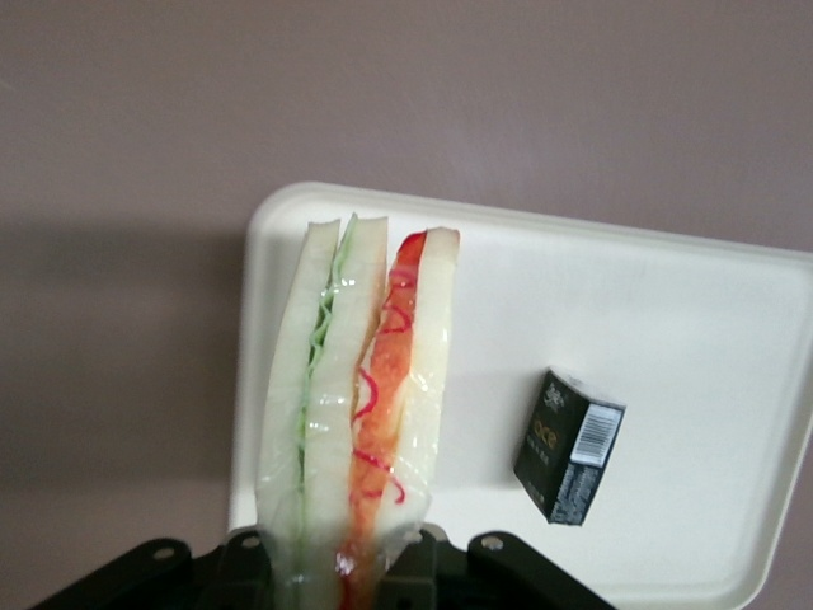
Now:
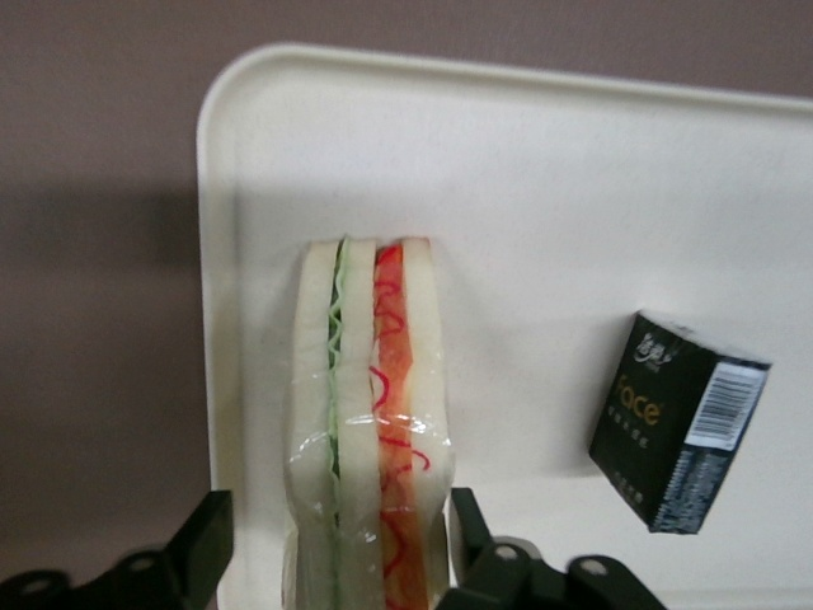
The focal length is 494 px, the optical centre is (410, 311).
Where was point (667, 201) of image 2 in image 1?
[568, 293]
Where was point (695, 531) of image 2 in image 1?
[579, 523]
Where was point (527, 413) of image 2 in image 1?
[469, 439]
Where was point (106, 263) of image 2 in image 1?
[175, 319]
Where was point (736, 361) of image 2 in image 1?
[601, 404]
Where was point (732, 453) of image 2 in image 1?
[602, 467]
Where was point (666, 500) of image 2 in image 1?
[558, 499]
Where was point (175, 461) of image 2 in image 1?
[207, 467]
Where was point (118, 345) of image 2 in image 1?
[176, 377]
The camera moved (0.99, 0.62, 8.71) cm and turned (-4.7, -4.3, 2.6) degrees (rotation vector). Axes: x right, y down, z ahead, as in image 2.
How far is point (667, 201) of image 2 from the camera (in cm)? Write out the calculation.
Same point in image 1: (568, 293)
Lens distortion: small
Without the rotation = (568, 293) rotated by (4.7, 4.3, -2.6) degrees = (609, 243)
Shift in x = 609 − 667 = -58 px
Pixels from centre = 609 − 410 = 199 px
Depth = (focal length × move right − pixels from centre × move ahead) ÷ shift = (494 × 0.99 − 199 × 8.71) ÷ (-58) = (489.06 − 1733.29) ÷ (-58) = -1244.23 ÷ (-58) = 21.5 cm
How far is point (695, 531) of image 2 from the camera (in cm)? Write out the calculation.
Same point in image 1: (579, 523)
Lens distortion: small
Without the rotation = (579, 523) rotated by (4.7, 4.3, -2.6) degrees = (624, 473)
Shift in x = 624 − 695 = -71 px
Pixels from centre = 624 − 410 = 214 px
Depth = (focal length × move right − pixels from centre × move ahead) ÷ shift = (494 × 0.99 − 214 × 8.71) ÷ (-71) = (489.06 − 1863.94) ÷ (-71) = -1374.88 ÷ (-71) = 19.4 cm
